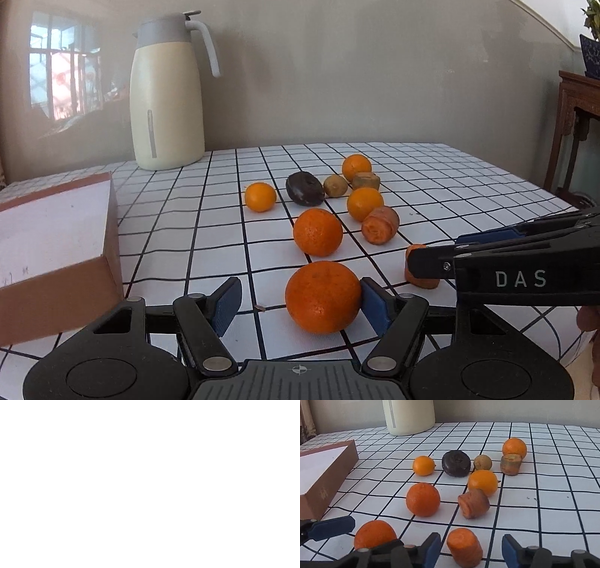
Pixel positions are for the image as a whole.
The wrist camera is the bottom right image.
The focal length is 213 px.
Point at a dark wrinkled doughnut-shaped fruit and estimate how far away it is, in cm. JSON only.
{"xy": [456, 463], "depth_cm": 30.1}
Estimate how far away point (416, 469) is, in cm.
31.0
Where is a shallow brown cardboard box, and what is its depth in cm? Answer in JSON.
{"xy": [303, 480], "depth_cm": 34.1}
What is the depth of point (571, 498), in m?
0.25
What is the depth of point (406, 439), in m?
0.48
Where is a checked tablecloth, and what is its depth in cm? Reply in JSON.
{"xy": [590, 478], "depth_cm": 28.4}
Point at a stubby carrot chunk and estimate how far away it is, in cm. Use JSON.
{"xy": [465, 547], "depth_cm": 16.7}
